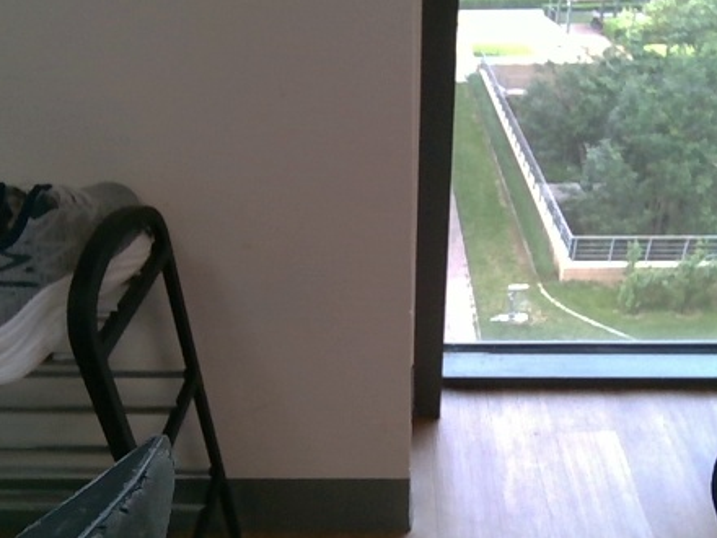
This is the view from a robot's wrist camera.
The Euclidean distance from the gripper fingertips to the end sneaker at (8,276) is 43.2 centimetres.
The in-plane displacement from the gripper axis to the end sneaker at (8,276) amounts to 26.8 centimetres left and 12.7 centimetres down.
